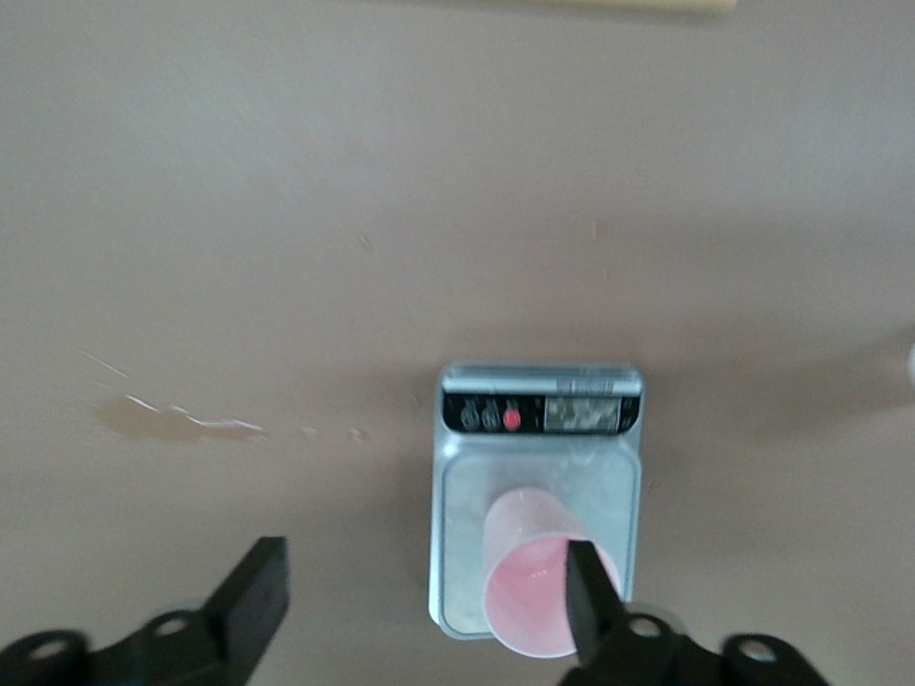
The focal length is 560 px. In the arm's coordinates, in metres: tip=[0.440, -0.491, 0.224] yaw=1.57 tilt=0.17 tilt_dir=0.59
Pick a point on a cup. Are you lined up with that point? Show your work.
Cup: pixel (529, 529)
Spot straight below the gripper: (414, 362)
Gap right in the picture ≈ 0.060 m
Gap up in the picture ≈ -0.073 m
Picture right, in the arm's axes = (cos(yaw), sin(yaw)) = (cos(1.57), sin(1.57)) = (0.001, 1.000)
Picture up, in the arm's axes = (-sin(yaw), cos(yaw)) = (-1.000, 0.001)
Move = gap right * picture right + gap up * picture up = 0.060 * (0.001, 1.000) + (-0.073) * (-1.000, 0.001) = (0.073, 0.060) m
New position = tip + move = (0.440, -0.491) + (0.073, 0.060) = (0.513, -0.431) m
Length of the move = sqrt(0.073^2 + 0.060^2) = 0.094 m
Lined up (within 0.02 m)? 0.094 >= 0.02, so no
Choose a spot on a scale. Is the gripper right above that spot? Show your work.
Scale: pixel (551, 428)
Spot straight below the gripper: (414, 362)
Gap right in the picture ≈ 0.092 m
Gap up in the picture ≈ -0.044 m
Picture right, in the arm's axes = (cos(yaw), sin(yaw)) = (cos(1.57), sin(1.57)) = (0.001, 1.000)
Picture up, in the arm's axes = (-sin(yaw), cos(yaw)) = (-1.000, 0.001)
Move = gap right * picture right + gap up * picture up = 0.092 * (0.001, 1.000) + (-0.044) * (-1.000, 0.001) = (0.044, 0.092) m
New position = tip + move = (0.440, -0.491) + (0.044, 0.092) = (0.484, -0.399) m
Length of the move = sqrt(0.044^2 + 0.092^2) = 0.102 m
Lined up (within 0.02 m)? 0.102 >= 0.02, so no
